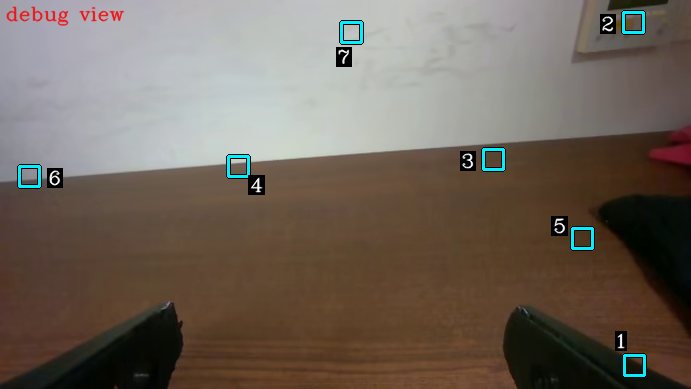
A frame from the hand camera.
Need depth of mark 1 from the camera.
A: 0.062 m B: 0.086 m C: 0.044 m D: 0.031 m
A
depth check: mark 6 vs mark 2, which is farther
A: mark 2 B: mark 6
B
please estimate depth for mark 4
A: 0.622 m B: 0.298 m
A
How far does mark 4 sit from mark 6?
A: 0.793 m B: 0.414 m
B
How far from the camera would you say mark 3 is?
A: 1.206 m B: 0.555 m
B
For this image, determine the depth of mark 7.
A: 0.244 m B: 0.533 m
B
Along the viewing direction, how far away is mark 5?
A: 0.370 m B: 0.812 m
A
